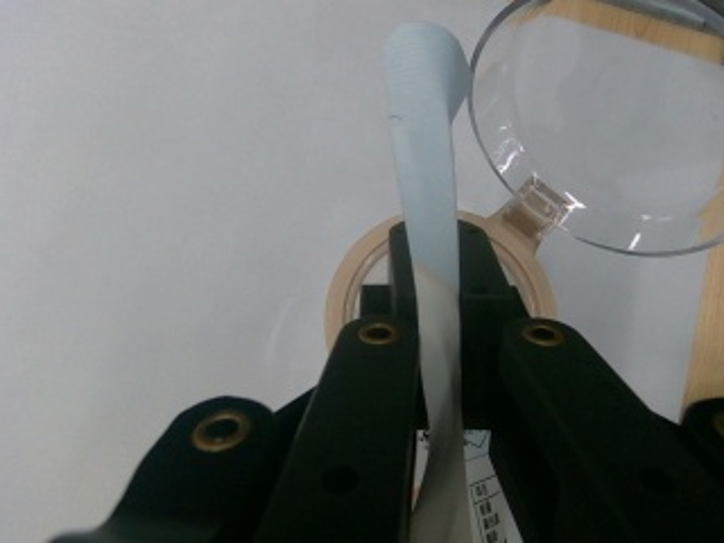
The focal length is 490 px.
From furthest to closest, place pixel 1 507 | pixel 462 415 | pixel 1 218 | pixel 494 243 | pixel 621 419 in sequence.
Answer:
1. pixel 1 218
2. pixel 1 507
3. pixel 494 243
4. pixel 462 415
5. pixel 621 419

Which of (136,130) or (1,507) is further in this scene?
(136,130)

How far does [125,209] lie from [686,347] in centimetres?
31.4

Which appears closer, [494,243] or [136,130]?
[494,243]

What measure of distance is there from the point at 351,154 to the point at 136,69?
13.6 centimetres

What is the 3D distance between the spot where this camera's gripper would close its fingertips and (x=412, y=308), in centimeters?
2.3

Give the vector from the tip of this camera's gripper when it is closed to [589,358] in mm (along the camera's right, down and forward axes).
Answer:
(15, 11, -41)

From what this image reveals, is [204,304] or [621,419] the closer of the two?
[621,419]

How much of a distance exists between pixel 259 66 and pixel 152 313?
0.502ft

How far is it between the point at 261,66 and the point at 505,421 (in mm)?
273

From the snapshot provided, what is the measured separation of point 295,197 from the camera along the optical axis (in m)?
0.276

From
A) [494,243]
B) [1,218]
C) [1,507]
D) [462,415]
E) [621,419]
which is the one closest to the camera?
[621,419]

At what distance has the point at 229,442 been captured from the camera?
0.201 ft

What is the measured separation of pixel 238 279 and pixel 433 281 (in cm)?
19.2

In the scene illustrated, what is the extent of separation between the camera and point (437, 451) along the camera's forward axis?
0.271 feet

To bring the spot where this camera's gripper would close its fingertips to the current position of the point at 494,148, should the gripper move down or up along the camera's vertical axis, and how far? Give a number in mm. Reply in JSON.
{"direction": "up", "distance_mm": 40}

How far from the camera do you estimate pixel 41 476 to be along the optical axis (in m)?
0.250

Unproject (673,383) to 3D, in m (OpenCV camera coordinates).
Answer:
(0.165, 0.060, 0.247)

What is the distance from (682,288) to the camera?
0.258 meters

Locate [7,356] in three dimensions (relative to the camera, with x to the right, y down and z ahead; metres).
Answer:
(-0.179, 0.043, 0.263)

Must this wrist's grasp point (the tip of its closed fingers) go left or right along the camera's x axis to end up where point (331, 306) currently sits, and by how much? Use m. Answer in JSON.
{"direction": "left", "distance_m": 0.029}

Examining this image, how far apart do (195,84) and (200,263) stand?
0.351ft

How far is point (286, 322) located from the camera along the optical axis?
0.856 feet

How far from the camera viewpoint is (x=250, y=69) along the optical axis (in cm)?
29.3

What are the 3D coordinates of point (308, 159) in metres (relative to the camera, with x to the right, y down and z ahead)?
(-0.029, -0.063, 0.280)

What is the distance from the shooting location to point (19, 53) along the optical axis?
0.984ft

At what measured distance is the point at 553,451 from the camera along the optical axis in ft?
0.192
